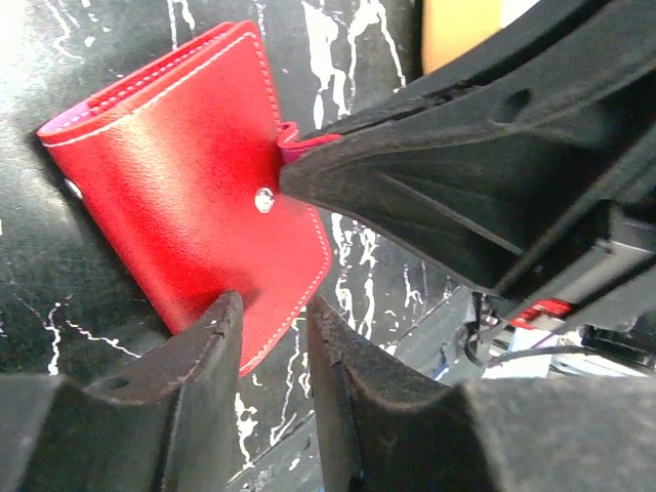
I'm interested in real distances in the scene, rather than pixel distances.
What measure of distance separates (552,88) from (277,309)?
117 millimetres

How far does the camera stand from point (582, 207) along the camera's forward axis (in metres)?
0.106

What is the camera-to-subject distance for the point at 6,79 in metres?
0.099

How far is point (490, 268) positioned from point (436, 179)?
3.4cm

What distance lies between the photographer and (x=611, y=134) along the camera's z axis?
9.6 cm

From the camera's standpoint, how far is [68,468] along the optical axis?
0.111 feet

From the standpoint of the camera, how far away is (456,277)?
14.7 cm

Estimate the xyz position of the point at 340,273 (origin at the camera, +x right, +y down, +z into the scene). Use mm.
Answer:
(6, 14, 229)

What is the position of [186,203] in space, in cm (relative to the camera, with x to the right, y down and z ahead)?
(-4.2, -1.2, 12.6)

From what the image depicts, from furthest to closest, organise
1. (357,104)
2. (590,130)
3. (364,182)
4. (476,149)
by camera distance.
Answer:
(357,104), (364,182), (476,149), (590,130)

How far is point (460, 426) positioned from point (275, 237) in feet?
0.434

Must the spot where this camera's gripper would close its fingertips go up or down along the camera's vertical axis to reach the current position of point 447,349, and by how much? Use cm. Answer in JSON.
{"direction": "down", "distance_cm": 6.4}

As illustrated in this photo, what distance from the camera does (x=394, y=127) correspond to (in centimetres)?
12.4

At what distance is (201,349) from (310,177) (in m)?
0.073

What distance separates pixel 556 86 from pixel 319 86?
110mm

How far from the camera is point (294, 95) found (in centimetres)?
17.5

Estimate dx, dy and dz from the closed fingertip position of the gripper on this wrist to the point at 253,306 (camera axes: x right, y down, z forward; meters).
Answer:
(-0.009, 0.003, 0.014)

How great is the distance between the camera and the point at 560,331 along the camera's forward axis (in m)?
0.135

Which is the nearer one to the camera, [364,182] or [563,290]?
[563,290]

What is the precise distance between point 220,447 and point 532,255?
0.307 ft

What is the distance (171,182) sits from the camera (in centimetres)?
12.1

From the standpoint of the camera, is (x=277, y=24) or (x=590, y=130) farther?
(x=277, y=24)

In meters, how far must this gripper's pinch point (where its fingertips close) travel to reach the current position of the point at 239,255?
0.020

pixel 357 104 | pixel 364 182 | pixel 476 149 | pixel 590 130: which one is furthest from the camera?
pixel 357 104

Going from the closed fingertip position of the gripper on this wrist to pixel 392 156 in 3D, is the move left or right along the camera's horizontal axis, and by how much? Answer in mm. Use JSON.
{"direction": "right", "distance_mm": 37}

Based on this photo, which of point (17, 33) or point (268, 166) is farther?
point (268, 166)

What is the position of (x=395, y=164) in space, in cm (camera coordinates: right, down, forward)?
(1.9, -2.4, 13.2)
